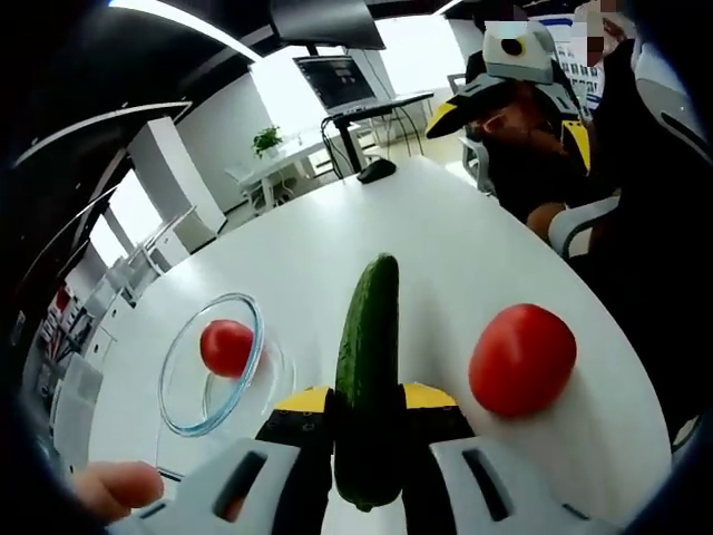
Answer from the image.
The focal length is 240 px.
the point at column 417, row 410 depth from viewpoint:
0.079 m
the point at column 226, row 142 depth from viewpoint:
3.436 m
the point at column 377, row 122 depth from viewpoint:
3.654 m
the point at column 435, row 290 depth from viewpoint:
0.237 m
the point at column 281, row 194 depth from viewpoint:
2.075 m
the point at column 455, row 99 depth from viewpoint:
0.186 m
